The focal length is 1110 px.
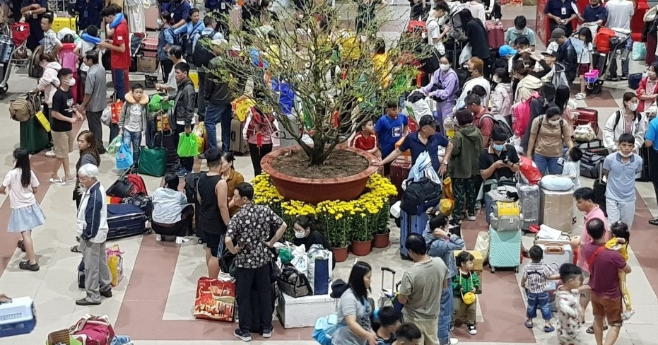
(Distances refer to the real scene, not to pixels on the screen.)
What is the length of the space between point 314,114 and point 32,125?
5108 millimetres

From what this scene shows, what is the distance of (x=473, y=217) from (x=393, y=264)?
1.62 metres

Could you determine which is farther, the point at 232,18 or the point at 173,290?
the point at 232,18

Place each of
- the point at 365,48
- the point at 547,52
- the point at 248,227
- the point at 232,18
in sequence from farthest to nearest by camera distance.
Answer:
the point at 232,18 → the point at 547,52 → the point at 365,48 → the point at 248,227

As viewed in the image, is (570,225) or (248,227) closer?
(248,227)

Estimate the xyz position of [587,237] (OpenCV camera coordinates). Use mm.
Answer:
(2404, 608, 10299)

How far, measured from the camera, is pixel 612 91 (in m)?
19.0

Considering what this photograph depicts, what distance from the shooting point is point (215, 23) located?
18251 millimetres

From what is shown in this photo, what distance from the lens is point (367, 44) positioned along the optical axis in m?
12.5

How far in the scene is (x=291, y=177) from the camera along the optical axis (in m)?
12.3

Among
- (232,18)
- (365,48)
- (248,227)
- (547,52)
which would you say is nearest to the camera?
(248,227)

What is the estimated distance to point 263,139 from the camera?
13934 millimetres

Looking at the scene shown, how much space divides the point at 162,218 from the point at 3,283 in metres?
1.92

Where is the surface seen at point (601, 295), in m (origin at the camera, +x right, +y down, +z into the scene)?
(2.43, 1.10, 9.86)

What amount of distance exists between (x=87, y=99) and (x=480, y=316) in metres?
6.70

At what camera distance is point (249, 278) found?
10.4 meters

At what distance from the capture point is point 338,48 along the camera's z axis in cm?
1240

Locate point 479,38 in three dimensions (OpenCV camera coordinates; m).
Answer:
(2.33, -2.07, 17.11)

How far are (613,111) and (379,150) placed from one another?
5.75 m

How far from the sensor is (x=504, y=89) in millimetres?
14534

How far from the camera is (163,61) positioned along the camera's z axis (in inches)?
723

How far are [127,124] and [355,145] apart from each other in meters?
3.08
